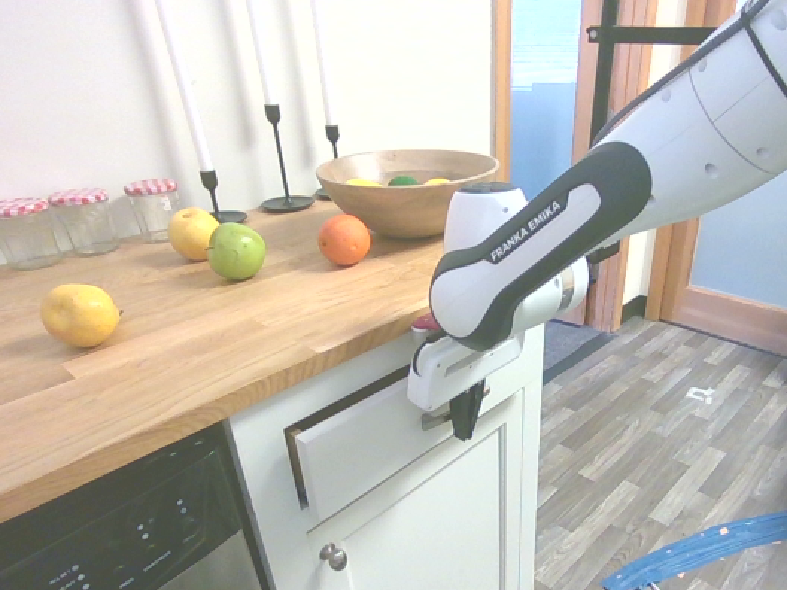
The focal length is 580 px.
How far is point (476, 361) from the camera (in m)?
0.735
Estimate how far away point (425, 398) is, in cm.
68.3
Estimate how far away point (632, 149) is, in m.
0.425
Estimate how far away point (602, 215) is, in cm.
44.1
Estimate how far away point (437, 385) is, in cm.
68.9
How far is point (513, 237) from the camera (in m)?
0.492
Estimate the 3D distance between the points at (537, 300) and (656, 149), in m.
0.184
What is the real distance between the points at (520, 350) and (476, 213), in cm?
25.1
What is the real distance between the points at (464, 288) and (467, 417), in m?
0.293
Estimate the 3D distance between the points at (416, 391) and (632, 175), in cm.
36.5
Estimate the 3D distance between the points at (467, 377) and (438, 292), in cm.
20.0
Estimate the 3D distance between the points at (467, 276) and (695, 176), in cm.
20.7
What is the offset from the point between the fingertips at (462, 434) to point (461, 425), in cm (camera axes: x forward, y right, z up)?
-2.5, -0.1, 1.6
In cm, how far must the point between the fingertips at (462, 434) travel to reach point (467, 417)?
4.3
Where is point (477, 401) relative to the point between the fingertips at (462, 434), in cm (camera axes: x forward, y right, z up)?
-2.8, 2.1, 4.8
